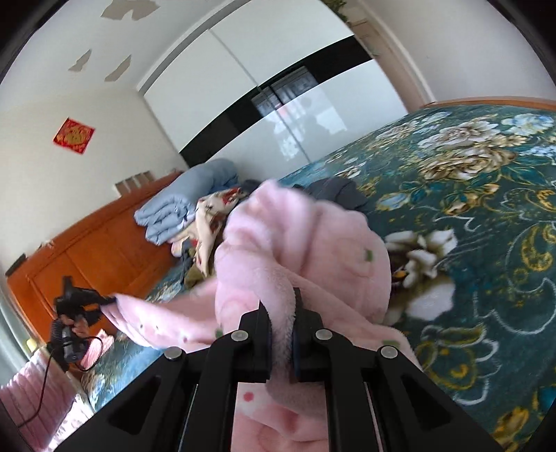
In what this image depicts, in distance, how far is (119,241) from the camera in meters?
1.00

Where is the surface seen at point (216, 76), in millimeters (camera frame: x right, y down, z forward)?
(-573, -1530, 1528)

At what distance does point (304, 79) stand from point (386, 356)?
1978 millimetres

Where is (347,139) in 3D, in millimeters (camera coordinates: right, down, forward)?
(599, -850, 1614)

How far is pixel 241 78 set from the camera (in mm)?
1513

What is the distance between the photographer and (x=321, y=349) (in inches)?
2.87

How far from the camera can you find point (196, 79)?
5.124 ft

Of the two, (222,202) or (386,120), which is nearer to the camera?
(222,202)

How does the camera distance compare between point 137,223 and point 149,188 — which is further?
point 149,188

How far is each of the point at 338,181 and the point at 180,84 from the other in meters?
2.22

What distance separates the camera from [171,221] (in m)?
1.09

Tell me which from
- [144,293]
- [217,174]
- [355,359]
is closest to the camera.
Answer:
[355,359]

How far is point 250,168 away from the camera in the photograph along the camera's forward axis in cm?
192.0

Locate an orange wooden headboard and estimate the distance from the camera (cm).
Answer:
(104, 250), 89.2 cm

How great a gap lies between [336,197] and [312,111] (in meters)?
1.58

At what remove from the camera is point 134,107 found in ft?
5.27

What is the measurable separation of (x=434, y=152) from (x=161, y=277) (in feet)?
4.66

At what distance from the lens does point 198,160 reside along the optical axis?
78.83 inches

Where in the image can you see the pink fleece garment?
(295, 250)
